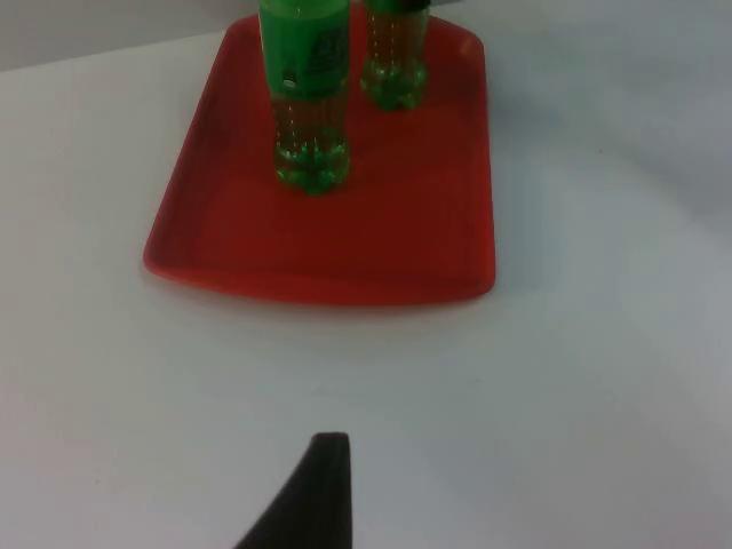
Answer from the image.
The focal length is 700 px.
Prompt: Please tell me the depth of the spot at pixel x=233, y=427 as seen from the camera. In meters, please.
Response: 0.434 meters

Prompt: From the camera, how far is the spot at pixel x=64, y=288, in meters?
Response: 0.501 meters

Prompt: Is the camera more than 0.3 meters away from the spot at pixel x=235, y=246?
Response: yes

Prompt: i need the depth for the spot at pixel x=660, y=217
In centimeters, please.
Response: 56.6 centimeters

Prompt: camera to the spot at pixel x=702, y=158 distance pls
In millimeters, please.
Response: 616 millimeters

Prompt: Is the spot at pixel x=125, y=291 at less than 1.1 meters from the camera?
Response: yes

